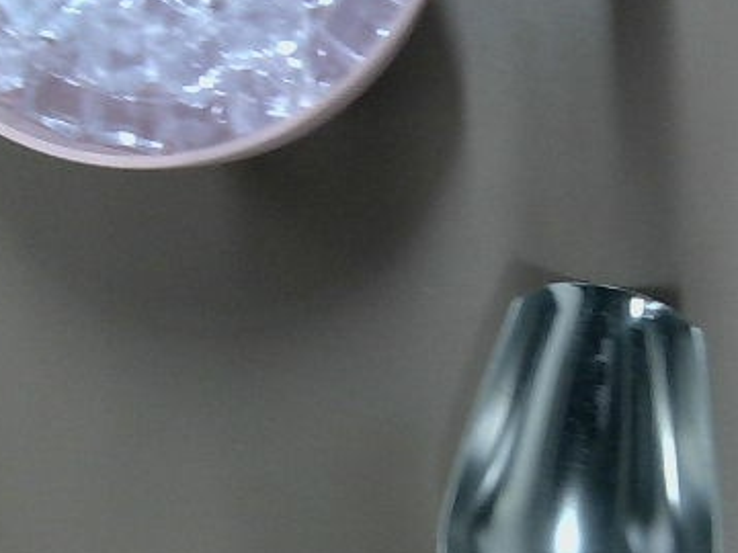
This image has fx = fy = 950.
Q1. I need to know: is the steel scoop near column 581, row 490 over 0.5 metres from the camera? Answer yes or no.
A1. no

